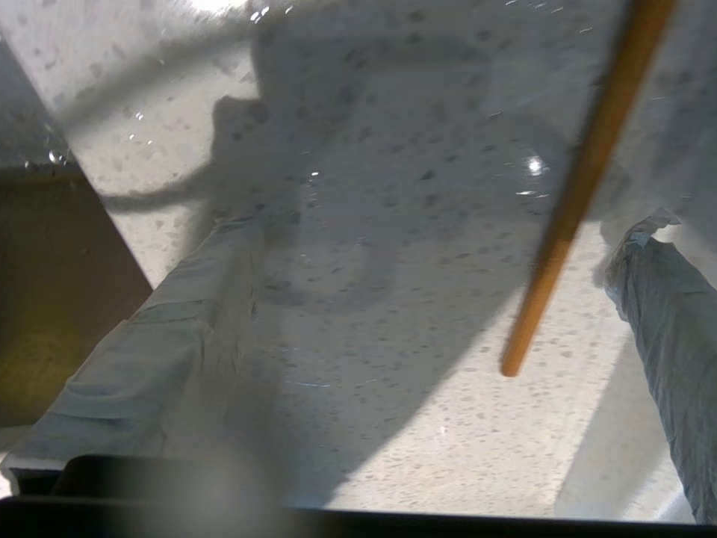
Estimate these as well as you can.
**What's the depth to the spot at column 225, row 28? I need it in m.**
Maybe 0.099 m.

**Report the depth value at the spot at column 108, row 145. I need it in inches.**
I'd say 4.6 in.

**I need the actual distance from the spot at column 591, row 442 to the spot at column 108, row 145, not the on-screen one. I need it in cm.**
About 21.9 cm.

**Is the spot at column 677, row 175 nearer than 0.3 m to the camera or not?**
yep

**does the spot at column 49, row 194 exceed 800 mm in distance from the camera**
nope

